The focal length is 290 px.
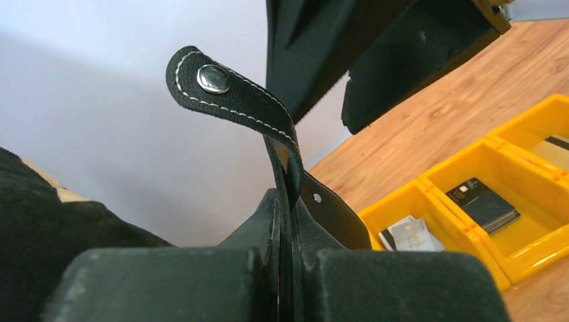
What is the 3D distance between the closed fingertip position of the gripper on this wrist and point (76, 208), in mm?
266

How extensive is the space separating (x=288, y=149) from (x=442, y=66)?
83mm

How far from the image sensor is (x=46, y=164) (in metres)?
0.565

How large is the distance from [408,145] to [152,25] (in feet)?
1.902

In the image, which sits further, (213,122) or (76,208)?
(213,122)

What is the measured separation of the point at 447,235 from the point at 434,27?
40.4cm

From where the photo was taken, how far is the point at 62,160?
1.878ft

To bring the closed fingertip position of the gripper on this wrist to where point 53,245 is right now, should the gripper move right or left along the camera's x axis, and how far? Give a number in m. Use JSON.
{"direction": "left", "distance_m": 0.202}

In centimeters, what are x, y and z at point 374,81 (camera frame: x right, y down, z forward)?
(4.3, -4.2, 14.9)

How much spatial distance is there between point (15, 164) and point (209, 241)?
1.708 ft

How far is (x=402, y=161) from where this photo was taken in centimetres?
61.9

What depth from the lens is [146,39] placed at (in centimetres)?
55.3

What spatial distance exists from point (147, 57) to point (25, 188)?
1.249 feet

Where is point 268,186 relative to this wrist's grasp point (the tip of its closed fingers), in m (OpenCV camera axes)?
(-0.055, 0.042, 0.620)

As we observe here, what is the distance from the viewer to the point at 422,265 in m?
0.033

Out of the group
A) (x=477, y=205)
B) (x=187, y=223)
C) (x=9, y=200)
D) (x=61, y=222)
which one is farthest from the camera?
(x=187, y=223)

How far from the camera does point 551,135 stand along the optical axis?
461 millimetres

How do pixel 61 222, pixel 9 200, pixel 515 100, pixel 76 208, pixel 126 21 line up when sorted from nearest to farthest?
pixel 9 200 → pixel 61 222 → pixel 76 208 → pixel 126 21 → pixel 515 100

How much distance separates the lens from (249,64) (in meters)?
0.641

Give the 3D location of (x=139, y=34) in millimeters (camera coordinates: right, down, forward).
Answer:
(-285, -246, 546)

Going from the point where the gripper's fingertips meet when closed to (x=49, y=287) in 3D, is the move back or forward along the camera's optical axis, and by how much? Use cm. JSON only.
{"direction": "forward", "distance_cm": 7.6}

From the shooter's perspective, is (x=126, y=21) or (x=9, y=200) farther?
(x=126, y=21)

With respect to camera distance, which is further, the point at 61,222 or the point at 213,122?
the point at 213,122

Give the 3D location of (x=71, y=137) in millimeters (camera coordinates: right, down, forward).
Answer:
(-430, -51, 564)

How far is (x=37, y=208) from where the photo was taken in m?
0.257

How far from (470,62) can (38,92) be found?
0.952 metres

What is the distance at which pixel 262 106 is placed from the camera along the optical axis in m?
0.085
